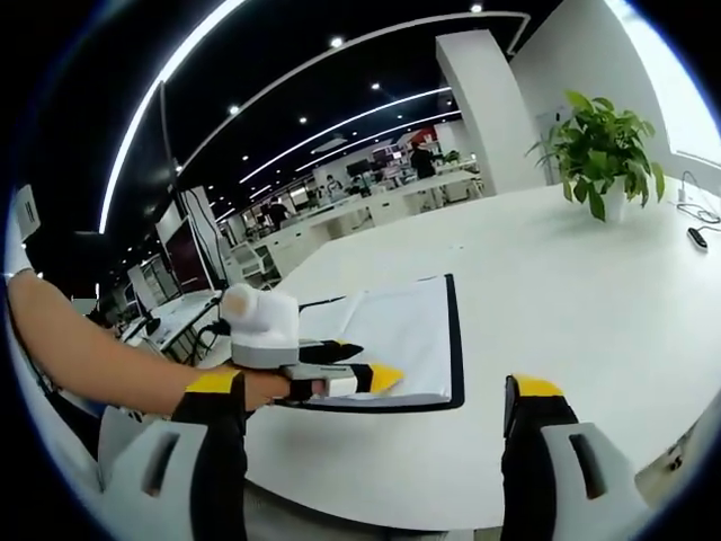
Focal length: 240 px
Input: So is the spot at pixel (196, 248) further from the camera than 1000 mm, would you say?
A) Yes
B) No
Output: B)
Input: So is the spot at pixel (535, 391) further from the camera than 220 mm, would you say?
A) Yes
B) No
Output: B)
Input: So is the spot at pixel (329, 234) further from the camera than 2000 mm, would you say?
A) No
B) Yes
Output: B)
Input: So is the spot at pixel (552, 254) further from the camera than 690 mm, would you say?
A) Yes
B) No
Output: B)
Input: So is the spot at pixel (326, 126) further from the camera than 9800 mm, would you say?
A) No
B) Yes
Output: A)
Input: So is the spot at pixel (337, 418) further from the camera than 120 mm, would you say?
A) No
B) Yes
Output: B)
